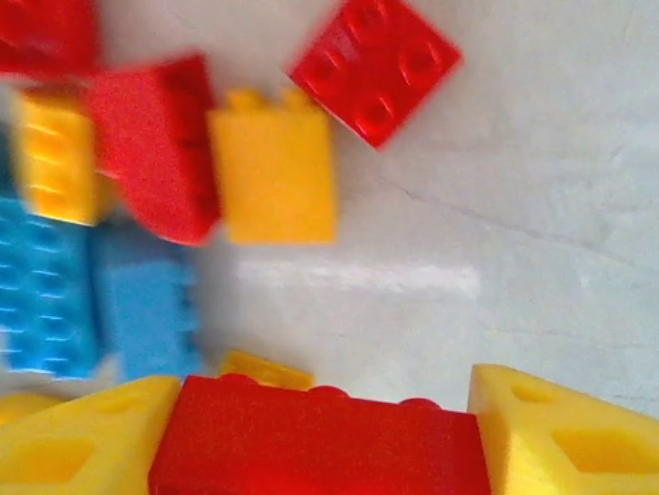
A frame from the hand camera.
Input: From the camera's viewpoint, does the yellow brick seen at x=271, y=373 sit closer or farther than the red lego seen at x=379, y=60?
Output: farther
Input: To put the yellow lego seen at x=271, y=149 at the yellow brick seen at x=271, y=373, which way in the frame must it move? Answer with up or down.
Output: down
Input: The yellow brick seen at x=271, y=373 stays where it is. Does the red lego seen at x=379, y=60 need to be moved left or right to reach it?
Output: left
Input: Horizontally in the photo, is the path from the yellow lego seen at x=271, y=149 to the red lego seen at x=379, y=60 to the right or to the left?
Output: right
Input: Up or down in the image: which way must the red lego seen at x=379, y=60 move to reach the yellow brick seen at x=271, y=373?
Output: down
